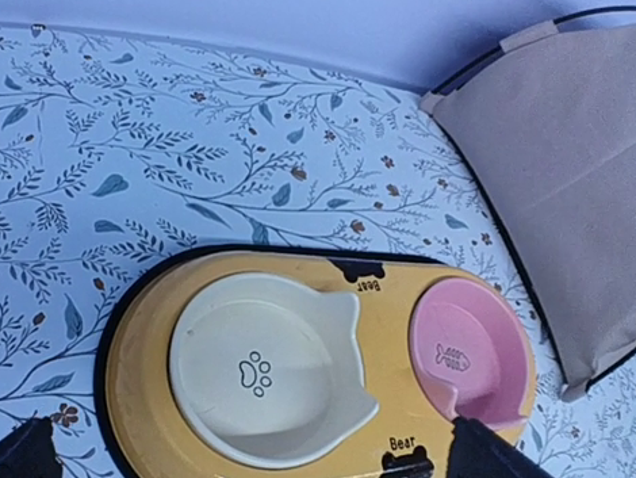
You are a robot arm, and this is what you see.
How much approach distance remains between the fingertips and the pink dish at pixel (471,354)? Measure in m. 0.206 m
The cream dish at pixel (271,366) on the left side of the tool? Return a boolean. false
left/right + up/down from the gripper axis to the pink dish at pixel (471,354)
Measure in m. right: 0.187 m / down: 0.169 m
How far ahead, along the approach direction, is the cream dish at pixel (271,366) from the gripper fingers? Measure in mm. 163 mm
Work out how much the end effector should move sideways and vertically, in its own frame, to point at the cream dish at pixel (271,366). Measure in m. right: 0.012 m / down: 0.130 m
